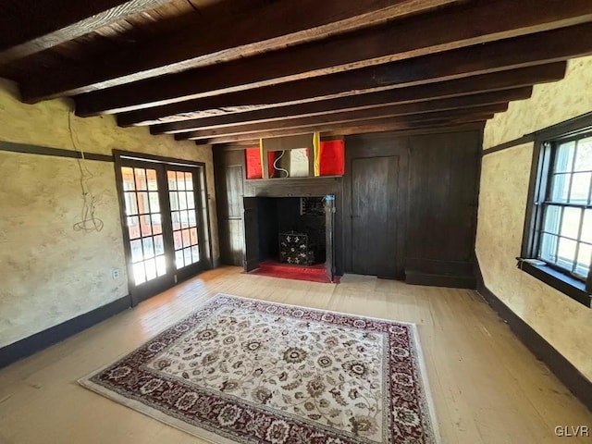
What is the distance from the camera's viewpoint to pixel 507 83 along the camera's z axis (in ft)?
6.84

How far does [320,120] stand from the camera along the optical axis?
3.12 meters

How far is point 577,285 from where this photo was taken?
1.88 m

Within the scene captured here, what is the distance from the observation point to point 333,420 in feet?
5.40

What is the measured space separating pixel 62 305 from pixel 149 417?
1.85m

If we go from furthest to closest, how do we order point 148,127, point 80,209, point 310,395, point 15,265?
1. point 148,127
2. point 80,209
3. point 15,265
4. point 310,395

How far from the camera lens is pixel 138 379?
6.64 ft

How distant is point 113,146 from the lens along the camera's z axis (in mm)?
3164

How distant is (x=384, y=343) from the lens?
245cm

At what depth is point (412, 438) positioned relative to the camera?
4.99 ft

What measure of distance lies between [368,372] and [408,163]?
10.2 ft

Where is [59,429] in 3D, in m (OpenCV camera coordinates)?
(-1.56, 1.37, 1.61)

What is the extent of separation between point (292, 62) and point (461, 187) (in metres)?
3.20

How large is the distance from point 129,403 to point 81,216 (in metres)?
2.14

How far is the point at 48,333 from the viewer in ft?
8.32

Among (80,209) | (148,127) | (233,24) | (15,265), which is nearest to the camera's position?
(233,24)

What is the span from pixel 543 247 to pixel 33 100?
16.7ft

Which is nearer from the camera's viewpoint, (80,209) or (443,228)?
(80,209)

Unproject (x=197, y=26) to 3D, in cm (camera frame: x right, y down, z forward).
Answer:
(-65, -129, 161)

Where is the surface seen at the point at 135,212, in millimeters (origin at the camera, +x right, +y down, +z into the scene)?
(-2305, -139, 3518)

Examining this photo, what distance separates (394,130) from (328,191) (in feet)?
4.56

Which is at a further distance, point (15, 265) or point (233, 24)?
point (15, 265)

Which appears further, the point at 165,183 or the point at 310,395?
the point at 165,183
